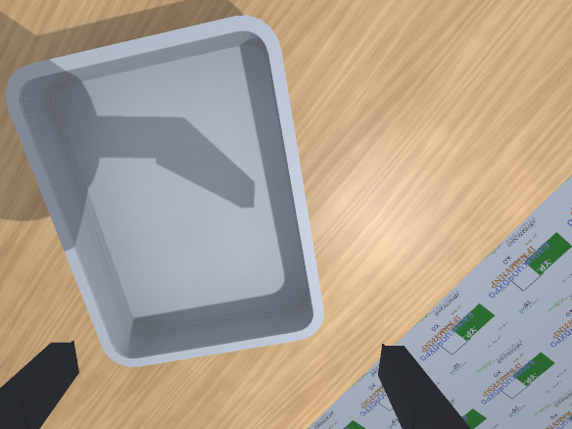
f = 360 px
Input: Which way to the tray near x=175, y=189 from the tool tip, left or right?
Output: left
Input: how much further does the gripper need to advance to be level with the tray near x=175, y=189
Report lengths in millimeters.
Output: 116
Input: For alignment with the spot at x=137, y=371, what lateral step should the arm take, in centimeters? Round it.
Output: left by 8
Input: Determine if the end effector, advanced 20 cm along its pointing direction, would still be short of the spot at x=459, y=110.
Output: no
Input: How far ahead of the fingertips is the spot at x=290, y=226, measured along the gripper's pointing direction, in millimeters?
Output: 116
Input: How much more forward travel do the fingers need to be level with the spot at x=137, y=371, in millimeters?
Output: 121
